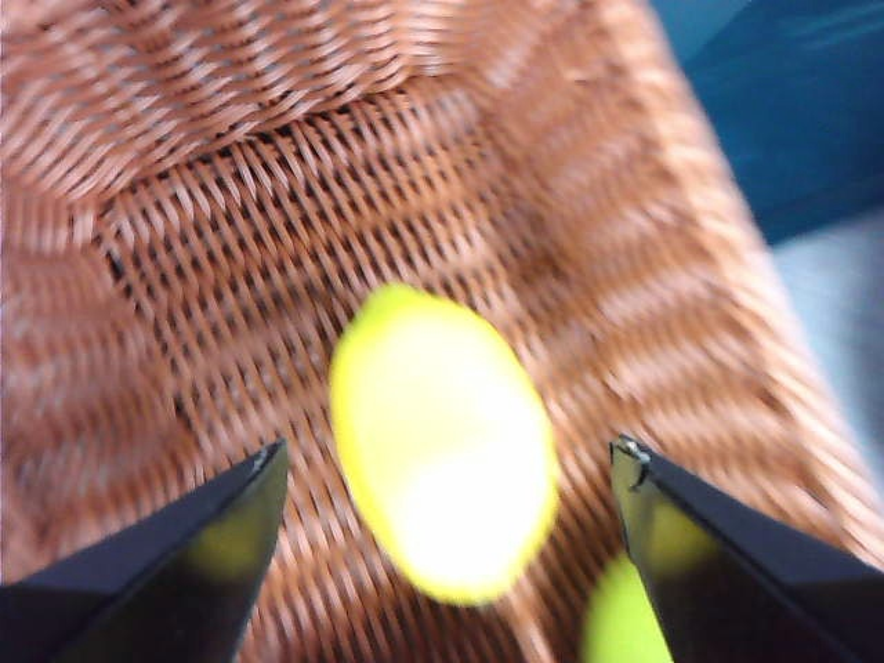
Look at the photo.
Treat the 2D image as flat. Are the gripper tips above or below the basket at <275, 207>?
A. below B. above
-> A. below
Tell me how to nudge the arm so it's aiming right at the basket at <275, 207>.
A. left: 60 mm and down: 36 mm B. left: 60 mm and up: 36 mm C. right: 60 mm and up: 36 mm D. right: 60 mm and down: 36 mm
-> B. left: 60 mm and up: 36 mm
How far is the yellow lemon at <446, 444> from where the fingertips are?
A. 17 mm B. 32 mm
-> B. 32 mm
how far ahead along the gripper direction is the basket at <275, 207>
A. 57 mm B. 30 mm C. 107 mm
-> C. 107 mm
